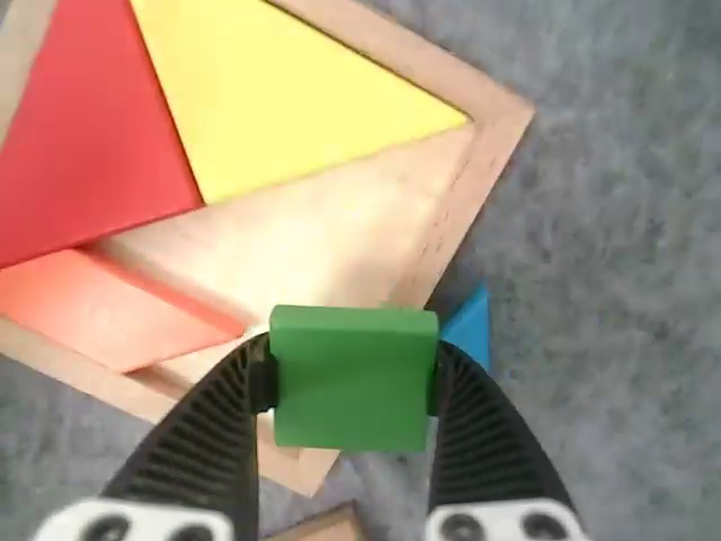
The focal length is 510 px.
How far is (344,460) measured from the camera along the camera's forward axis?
15.1 cm

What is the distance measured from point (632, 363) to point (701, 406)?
1.01 inches

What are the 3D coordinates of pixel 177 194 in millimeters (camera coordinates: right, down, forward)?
(-44, -17, 127)

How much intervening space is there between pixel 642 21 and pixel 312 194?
0.094m

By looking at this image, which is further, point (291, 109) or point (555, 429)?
point (555, 429)

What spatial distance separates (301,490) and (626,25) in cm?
14.9

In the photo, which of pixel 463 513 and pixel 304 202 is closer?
pixel 463 513

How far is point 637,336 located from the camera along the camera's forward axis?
145mm

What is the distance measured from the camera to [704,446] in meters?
0.151

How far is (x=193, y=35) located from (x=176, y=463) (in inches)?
3.76

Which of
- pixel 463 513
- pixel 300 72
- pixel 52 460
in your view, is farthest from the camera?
pixel 52 460

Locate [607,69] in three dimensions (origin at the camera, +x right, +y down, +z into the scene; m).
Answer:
(0.065, -0.050, 0.131)

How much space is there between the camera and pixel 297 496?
153mm

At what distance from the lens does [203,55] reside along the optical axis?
0.404 feet

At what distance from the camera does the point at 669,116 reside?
0.133 m

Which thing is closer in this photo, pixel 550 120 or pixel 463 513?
pixel 463 513

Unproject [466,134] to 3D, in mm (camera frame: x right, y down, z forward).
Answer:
(28, -33, 129)

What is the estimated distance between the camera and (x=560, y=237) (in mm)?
140

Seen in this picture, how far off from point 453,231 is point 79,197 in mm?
94

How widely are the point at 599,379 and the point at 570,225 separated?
46 millimetres

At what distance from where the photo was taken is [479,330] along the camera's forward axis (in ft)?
0.448

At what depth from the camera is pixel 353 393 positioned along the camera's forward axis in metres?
0.117

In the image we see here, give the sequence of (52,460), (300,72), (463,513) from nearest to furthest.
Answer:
(463,513), (300,72), (52,460)
